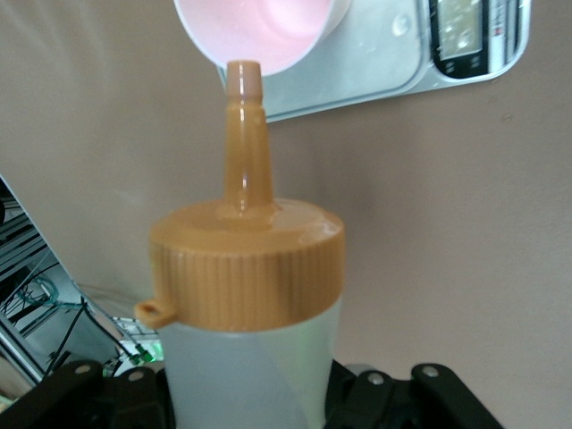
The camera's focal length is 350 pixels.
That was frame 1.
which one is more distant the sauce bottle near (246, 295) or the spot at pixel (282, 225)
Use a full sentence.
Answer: Of the two, the sauce bottle near (246, 295) and the spot at pixel (282, 225), the farther is the spot at pixel (282, 225).
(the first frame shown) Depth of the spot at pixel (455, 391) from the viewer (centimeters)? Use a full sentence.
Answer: The z-distance from the camera to the spot at pixel (455, 391) is 10 centimetres.
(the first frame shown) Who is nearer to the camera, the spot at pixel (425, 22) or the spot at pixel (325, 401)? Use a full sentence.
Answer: Between the spot at pixel (325, 401) and the spot at pixel (425, 22), the nearer to the camera turns out to be the spot at pixel (325, 401).
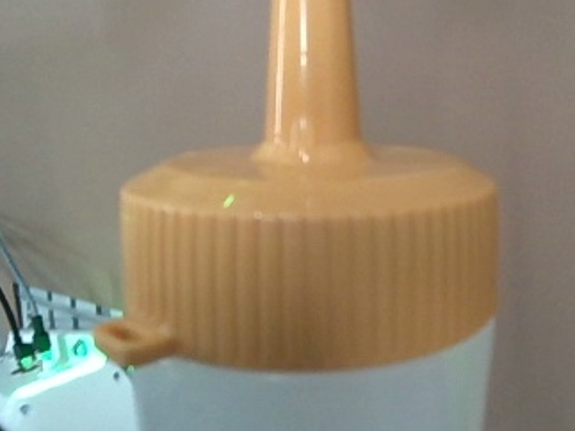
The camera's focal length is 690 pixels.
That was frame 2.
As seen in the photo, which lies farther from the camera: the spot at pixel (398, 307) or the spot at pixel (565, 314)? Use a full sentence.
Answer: Of the pair the spot at pixel (398, 307) and the spot at pixel (565, 314), the one farther out is the spot at pixel (565, 314).
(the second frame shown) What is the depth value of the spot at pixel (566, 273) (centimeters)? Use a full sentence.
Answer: The depth of the spot at pixel (566, 273) is 37 centimetres.
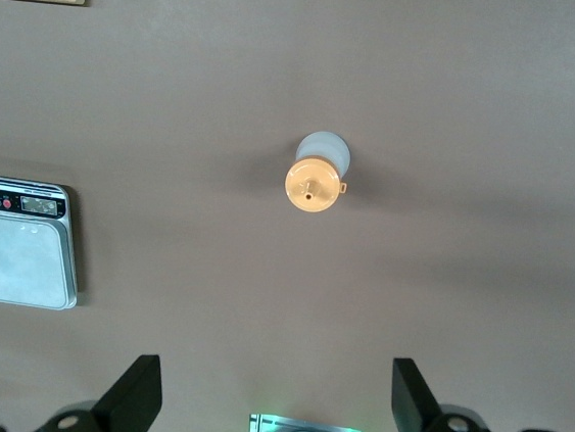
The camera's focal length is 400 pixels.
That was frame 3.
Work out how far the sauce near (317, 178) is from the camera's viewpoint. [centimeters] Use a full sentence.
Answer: The range from the camera to the sauce near (317, 178) is 37 centimetres.
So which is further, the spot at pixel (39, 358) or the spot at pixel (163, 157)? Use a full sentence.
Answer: Comparing the spot at pixel (163, 157) and the spot at pixel (39, 358), the more distant object is the spot at pixel (39, 358).
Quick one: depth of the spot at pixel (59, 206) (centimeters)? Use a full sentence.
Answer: The distance from the camera to the spot at pixel (59, 206) is 58 centimetres.
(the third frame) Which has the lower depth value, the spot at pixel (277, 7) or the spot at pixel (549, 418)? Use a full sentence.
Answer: Looking at the spot at pixel (277, 7) and the spot at pixel (549, 418), the camera sits closer to the spot at pixel (277, 7).
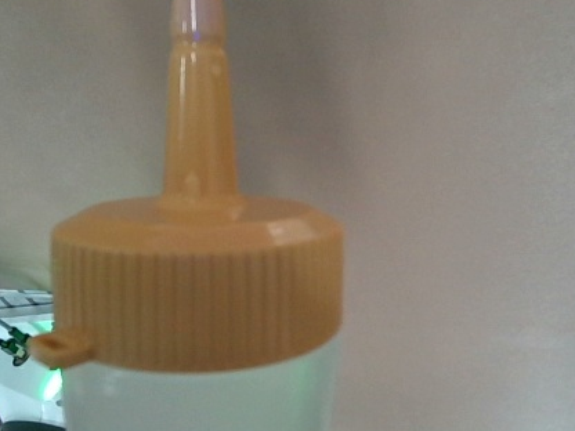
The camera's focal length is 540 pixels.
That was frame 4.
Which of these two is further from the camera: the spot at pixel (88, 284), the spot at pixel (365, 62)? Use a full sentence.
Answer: Of the spot at pixel (88, 284) and the spot at pixel (365, 62), the one with the larger depth is the spot at pixel (365, 62).
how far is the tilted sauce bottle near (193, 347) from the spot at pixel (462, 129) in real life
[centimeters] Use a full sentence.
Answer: Measured point to point, the spot at pixel (462, 129) and the tilted sauce bottle near (193, 347) are 26 centimetres apart.
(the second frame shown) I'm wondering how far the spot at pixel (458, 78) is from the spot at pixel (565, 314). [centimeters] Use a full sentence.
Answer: A string stretched from the spot at pixel (565, 314) to the spot at pixel (458, 78) would measure 15 centimetres.
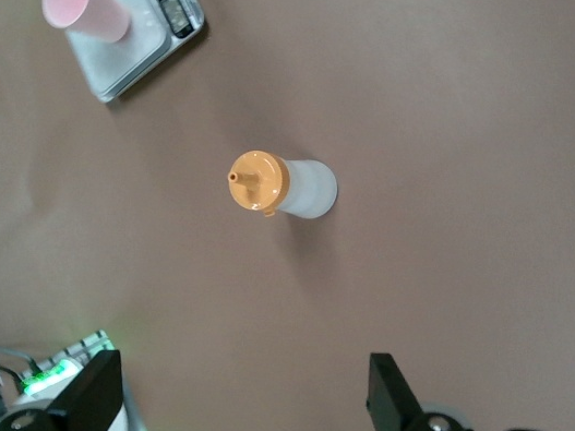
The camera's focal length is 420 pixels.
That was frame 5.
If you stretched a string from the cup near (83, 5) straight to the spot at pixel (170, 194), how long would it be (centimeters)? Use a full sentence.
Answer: The 3D distance between the cup near (83, 5) and the spot at pixel (170, 194) comes to 26 centimetres.
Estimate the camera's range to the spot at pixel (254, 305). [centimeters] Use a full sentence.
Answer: The depth of the spot at pixel (254, 305) is 55 centimetres.
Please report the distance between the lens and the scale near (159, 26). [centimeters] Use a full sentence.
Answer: Seen from the camera, the scale near (159, 26) lies at a depth of 56 centimetres.
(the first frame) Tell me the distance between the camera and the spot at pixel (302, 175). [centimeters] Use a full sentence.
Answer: The photo places the spot at pixel (302, 175) at a depth of 32 centimetres.
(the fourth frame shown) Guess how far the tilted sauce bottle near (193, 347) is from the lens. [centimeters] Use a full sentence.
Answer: The depth of the tilted sauce bottle near (193, 347) is 9 centimetres.
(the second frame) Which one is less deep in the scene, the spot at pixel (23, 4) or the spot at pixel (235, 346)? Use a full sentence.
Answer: Looking at the spot at pixel (23, 4) and the spot at pixel (235, 346), the camera sits closer to the spot at pixel (235, 346).
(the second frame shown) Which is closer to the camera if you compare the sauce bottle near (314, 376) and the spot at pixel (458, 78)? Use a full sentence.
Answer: Measured from the camera, the closer of the sauce bottle near (314, 376) and the spot at pixel (458, 78) is the sauce bottle near (314, 376).
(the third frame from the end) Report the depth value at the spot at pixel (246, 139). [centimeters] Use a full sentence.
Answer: Seen from the camera, the spot at pixel (246, 139) lies at a depth of 53 centimetres.
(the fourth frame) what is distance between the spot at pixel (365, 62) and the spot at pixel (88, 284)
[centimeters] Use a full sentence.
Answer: The segment joining the spot at pixel (365, 62) and the spot at pixel (88, 284) has a length of 23 centimetres.
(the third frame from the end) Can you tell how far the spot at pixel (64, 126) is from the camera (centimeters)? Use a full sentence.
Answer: Measured from the camera, the spot at pixel (64, 126) is 57 centimetres away.
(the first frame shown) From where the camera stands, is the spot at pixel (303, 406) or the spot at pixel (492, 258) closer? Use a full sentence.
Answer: Of the spot at pixel (492, 258) and the spot at pixel (303, 406), the one nearer the lens is the spot at pixel (303, 406).
